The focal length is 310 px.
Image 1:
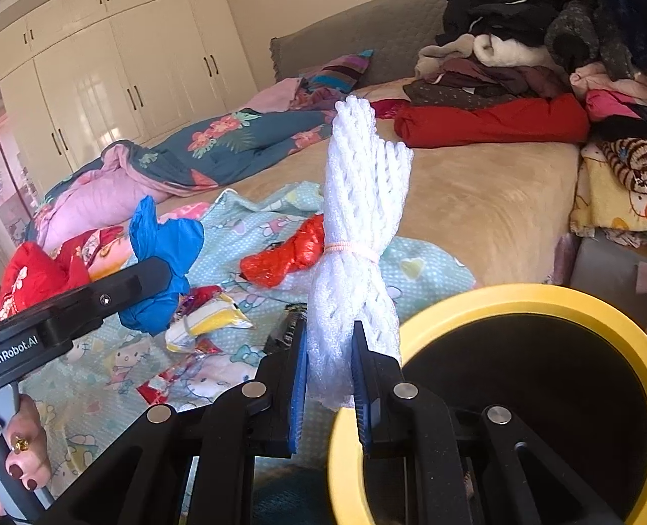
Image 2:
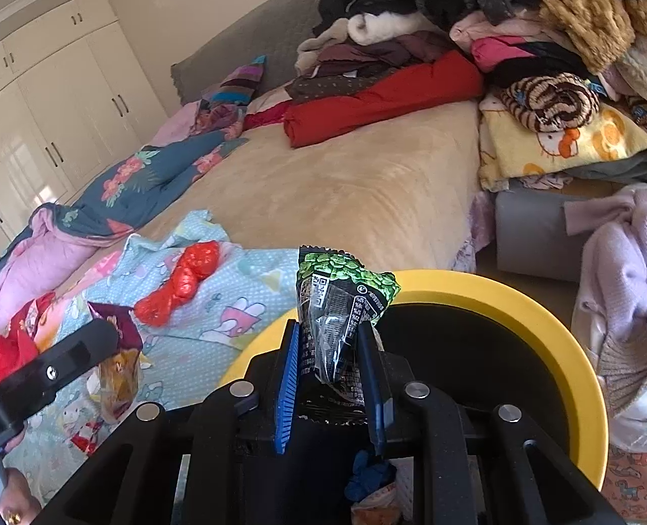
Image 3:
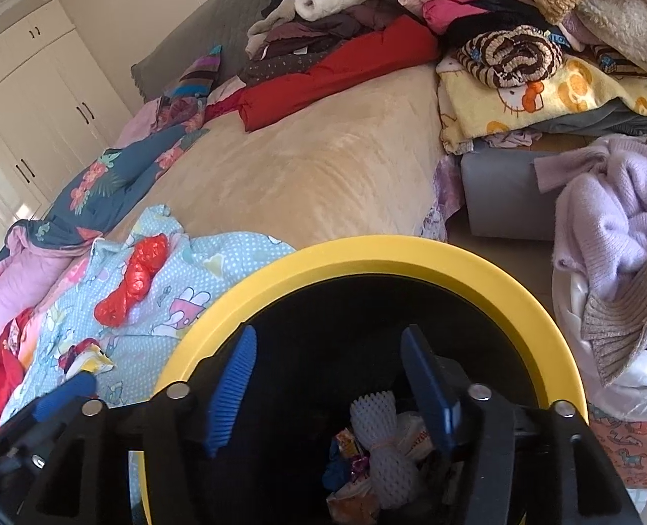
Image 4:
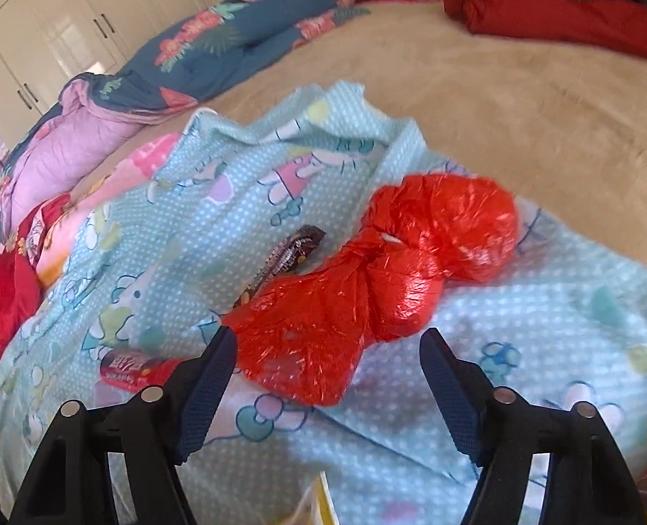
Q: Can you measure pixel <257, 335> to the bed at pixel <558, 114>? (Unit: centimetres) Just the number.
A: 31.7
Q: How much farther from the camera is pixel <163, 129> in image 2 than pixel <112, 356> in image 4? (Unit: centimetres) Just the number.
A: 113.9
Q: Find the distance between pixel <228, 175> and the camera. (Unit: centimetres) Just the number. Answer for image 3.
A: 55.9
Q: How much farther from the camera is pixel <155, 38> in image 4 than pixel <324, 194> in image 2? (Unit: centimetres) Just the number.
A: 16.4
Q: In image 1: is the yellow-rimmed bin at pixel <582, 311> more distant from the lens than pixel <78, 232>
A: no
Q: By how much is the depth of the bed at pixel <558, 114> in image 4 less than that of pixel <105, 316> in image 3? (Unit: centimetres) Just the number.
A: 12.5
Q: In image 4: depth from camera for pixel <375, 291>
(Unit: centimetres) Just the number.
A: 13.0
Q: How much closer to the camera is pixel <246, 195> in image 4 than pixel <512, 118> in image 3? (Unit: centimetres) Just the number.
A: 22.6
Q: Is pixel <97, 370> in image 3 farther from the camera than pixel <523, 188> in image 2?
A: no
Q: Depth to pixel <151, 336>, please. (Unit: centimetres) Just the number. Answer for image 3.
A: 29.9
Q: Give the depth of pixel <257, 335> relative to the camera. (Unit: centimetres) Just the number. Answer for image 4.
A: 14.2
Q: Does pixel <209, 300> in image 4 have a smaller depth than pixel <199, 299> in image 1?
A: yes
